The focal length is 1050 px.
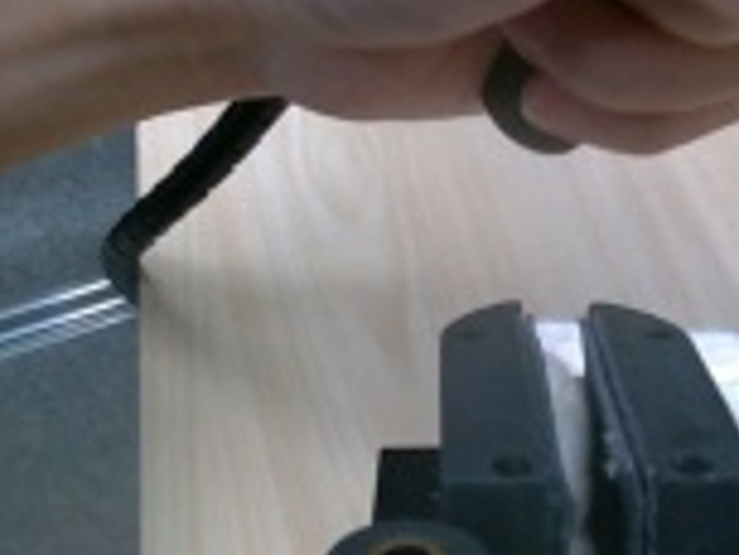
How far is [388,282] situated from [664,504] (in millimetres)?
224

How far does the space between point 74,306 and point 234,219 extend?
42.62 inches

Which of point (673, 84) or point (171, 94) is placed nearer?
point (673, 84)

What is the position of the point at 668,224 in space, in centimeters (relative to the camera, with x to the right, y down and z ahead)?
(8.4, -1.5, 28.7)

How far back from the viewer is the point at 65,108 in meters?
0.210

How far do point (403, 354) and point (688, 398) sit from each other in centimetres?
19.1

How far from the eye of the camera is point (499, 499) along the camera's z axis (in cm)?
7.6

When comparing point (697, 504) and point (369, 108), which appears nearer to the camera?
point (697, 504)

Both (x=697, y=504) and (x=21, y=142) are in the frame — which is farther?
(x=21, y=142)

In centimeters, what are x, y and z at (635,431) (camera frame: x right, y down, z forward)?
(2.2, 1.3, 8.3)

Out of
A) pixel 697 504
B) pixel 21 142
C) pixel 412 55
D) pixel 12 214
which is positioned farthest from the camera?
pixel 12 214

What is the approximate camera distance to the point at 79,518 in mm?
1126

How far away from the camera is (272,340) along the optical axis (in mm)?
293

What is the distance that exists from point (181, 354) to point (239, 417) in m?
0.032

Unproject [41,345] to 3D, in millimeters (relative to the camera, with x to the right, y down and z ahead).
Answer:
(-400, 85, 1327)

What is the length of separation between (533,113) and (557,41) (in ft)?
0.061

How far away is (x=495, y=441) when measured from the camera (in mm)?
82

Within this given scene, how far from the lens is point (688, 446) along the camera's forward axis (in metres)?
0.080

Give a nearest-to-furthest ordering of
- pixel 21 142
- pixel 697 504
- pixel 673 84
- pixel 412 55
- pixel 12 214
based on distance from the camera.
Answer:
pixel 697 504
pixel 673 84
pixel 412 55
pixel 21 142
pixel 12 214

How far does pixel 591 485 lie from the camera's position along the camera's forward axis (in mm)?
90

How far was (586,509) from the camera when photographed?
0.294ft

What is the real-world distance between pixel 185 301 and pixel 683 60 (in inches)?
7.32

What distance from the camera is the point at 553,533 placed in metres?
0.076
